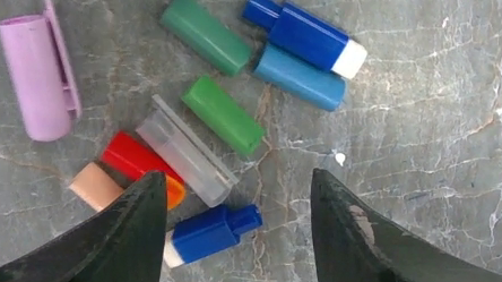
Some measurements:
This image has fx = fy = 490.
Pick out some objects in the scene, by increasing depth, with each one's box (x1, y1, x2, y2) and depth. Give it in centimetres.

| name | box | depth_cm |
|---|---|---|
| blue plastic cap | [253, 43, 346, 111] | 16.0 |
| bright green cap | [182, 76, 266, 156] | 16.4 |
| clear plastic cap | [137, 95, 237, 207] | 17.1 |
| blue plastic cap | [226, 204, 262, 237] | 18.0 |

